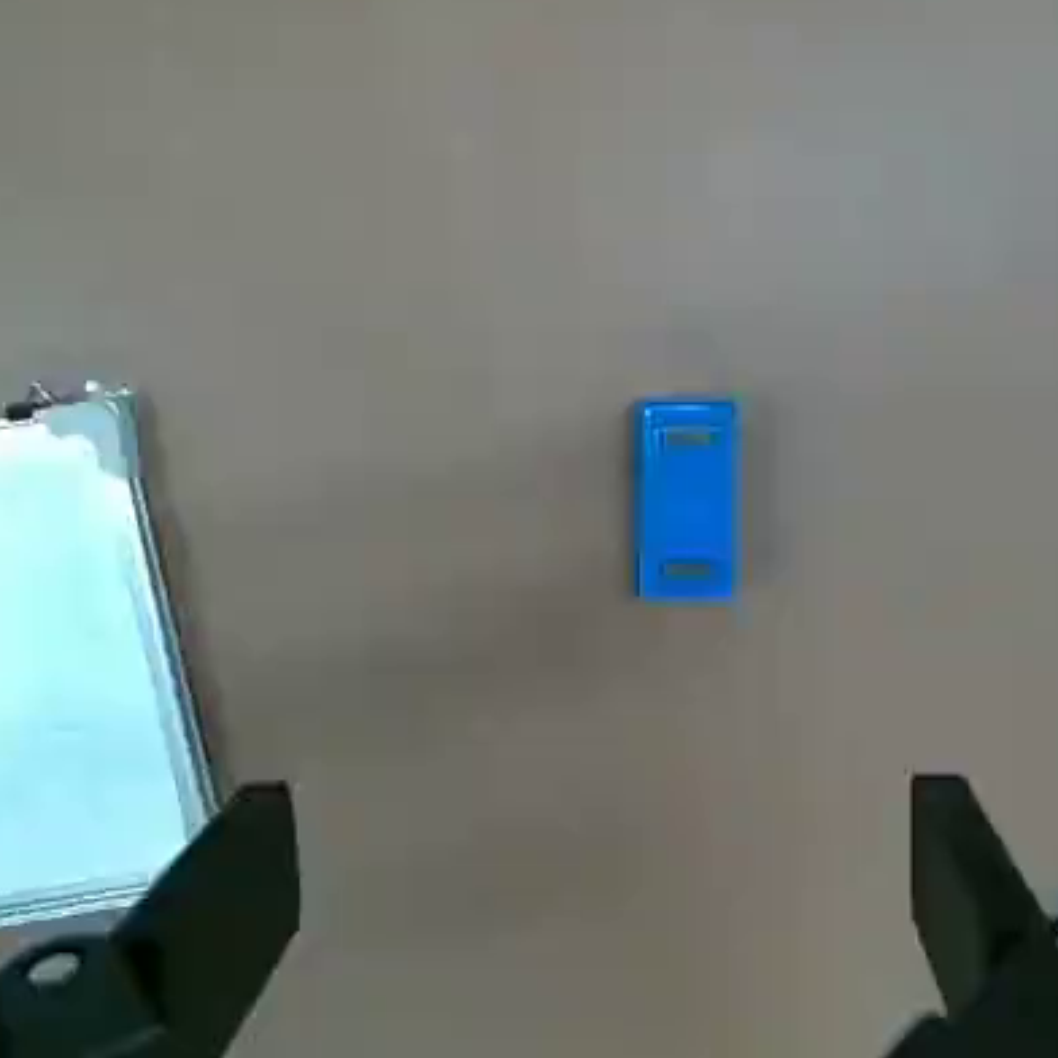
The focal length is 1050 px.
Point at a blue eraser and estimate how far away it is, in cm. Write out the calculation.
Location: (686, 438)
Endpoints: (686, 398), (686, 600)
Apparent size = 600 − 398 = 202 px
Physical size ≈ 11.0 cm
Depth = focal length × physical size / apparent size = 1050 × 11.0 / 202 = 57.2 cm
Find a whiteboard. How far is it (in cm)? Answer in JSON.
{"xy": [4, 751], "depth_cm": 60.5}
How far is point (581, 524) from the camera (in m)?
0.595
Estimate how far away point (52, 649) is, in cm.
59.8
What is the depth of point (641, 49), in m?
0.567
